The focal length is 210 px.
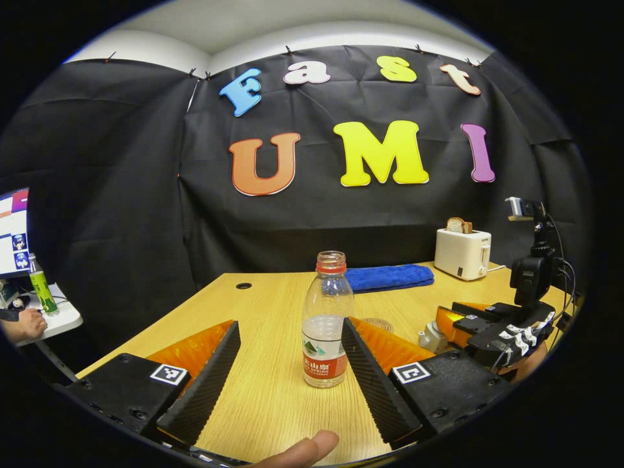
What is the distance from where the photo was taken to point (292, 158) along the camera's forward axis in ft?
2.409

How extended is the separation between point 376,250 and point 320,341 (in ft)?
1.941

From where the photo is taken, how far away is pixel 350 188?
2.343ft

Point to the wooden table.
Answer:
(270,403)

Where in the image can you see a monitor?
[4, 231]

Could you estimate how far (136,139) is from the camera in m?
0.525

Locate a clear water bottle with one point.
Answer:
[325,318]

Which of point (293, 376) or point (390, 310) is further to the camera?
point (390, 310)

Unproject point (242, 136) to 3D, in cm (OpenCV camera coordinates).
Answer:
(-28.5, -46.9, 75.3)

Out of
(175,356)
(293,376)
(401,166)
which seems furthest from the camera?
(401,166)

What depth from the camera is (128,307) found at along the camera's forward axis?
0.491 metres

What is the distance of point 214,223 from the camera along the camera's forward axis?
776mm

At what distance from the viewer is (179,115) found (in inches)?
27.24

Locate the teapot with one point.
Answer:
(431, 337)

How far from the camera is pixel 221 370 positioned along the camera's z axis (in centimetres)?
8.2

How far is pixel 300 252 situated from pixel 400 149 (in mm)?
591

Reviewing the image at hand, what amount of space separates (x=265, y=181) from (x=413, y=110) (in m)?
0.731

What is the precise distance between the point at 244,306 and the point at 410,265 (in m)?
0.507

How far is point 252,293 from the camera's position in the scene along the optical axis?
55.8 centimetres

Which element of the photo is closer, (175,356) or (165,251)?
(175,356)

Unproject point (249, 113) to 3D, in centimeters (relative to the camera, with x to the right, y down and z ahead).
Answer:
(-26.5, -61.4, 75.1)
